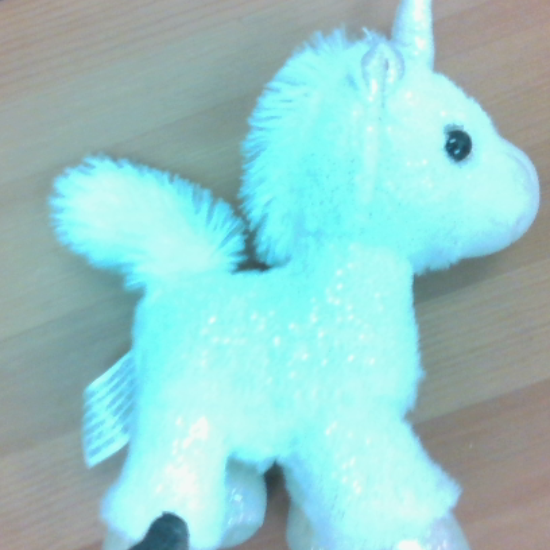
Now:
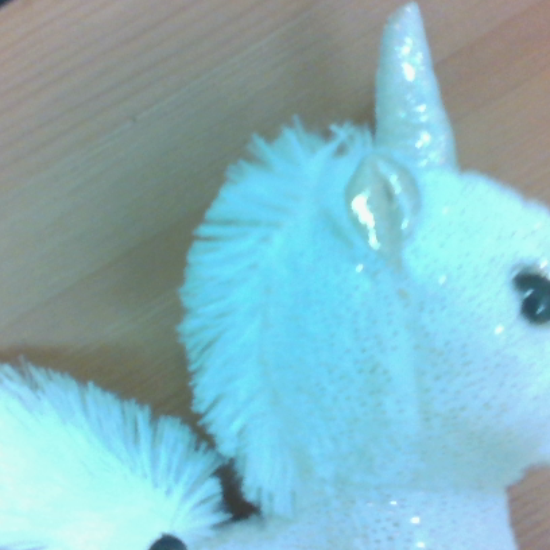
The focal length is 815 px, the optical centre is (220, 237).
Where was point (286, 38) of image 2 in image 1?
out of view
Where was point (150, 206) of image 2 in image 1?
[236, 79]
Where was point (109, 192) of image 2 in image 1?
[212, 64]
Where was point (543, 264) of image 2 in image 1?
[466, 128]
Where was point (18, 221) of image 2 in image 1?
[150, 72]
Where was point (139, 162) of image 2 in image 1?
[235, 49]
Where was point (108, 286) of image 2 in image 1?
[199, 125]
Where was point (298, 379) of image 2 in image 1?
[313, 172]
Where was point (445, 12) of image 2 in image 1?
out of view
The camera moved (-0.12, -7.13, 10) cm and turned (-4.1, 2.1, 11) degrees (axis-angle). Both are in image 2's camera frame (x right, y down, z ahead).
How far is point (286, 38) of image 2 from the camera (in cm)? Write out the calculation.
In image 1: out of view, so can't triangulate
Depth by eye ≈ 19.4 cm
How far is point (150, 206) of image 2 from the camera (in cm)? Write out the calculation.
In image 1: (236, 79)
Lens distortion: small
With the camera's turn undone = (236, 79) rotated by (4.1, -2.1, -11) degrees = (170, 20)
Parallax in y = 20 - 206 = -186 px
Pixels from centre = 20 - 237 = -217 px
Depth = (focal length · move down - pixels from centre · move ahead) / parallax = (815 · (-7.13) - (-217) · 10) / (-186) = (-5810.95 - (-2170)) / (-186) = -3640.95 / (-186) = 19.6 cm
